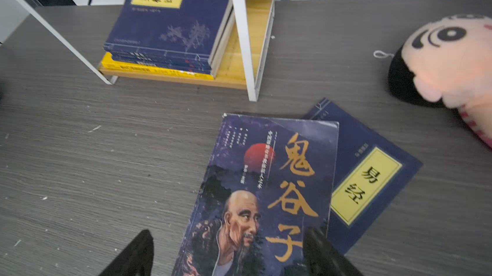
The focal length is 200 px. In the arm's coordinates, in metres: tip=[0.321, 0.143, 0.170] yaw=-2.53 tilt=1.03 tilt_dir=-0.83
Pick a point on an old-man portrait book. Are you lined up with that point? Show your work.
Old-man portrait book: pixel (252, 190)
Going straight down, the gripper lands at: (252, 244)
Gap right in the image ≈ 0.004 m
Gap up in the image ≈ 0.052 m
Image right, in the arm's axes = (cos(yaw), sin(yaw)) = (cos(-2.53), sin(-2.53)) = (-0.819, -0.574)
Image up, in the arm's axes = (-sin(yaw), cos(yaw)) = (0.574, -0.819)
Move = gap right × image right + gap up × image up = 0.004 × (-0.819, -0.574) + 0.052 × (0.574, -0.819) = (0.027, -0.045) m
New position = tip + move = (0.321, 0.143) + (0.027, -0.045) = (0.348, 0.098) m
Distance to move = √(0.027² + (-0.045)²) = 0.052 m
Lined up (within 0.02 m)? 0.052 ≥ 0.02, so no
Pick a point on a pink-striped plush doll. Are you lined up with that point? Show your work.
Pink-striped plush doll: pixel (461, 69)
Going straight down, the gripper lands at: (252, 244)
Gap right in the image ≈ 0.230 m
Gap up in the image ≈ 0.144 m
Image right, in the arm's axes = (cos(yaw), sin(yaw)) = (cos(-2.53), sin(-2.53)) = (-0.819, -0.574)
Image up, in the arm's axes = (-sin(yaw), cos(yaw)) = (0.574, -0.819)
Move = gap right × image right + gap up × image up = 0.230 × (-0.819, -0.574) + 0.144 × (0.574, -0.819) = (-0.106, -0.250) m
New position = tip + move = (0.321, 0.143) + (-0.106, -0.250) = (0.215, -0.107) m
Distance to move = √((-0.106)² + (-0.250)²) = 0.272 m
Lined up (within 0.02 m)? 0.272 ≥ 0.02, so no
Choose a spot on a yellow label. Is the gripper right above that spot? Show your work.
Yellow label: pixel (367, 178)
Going straight down, the gripper lands at: (252, 244)
Gap right in the image ≈ 0.135 m
Gap up in the image ≈ 0.060 m
Image right, in the arm's axes = (cos(yaw), sin(yaw)) = (cos(-2.53), sin(-2.53)) = (-0.819, -0.574)
Image up, in the arm's axes = (-sin(yaw), cos(yaw)) = (0.574, -0.819)
Move = gap right × image right + gap up × image up = 0.135 × (-0.819, -0.574) + 0.060 × (0.574, -0.819) = (-0.076, -0.127) m
New position = tip + move = (0.321, 0.143) + (-0.076, -0.127) = (0.245, 0.016) m
Distance to move = √((-0.076)² + (-0.127)²) = 0.148 m
Lined up (within 0.02 m)? 0.148 ≥ 0.02, so no
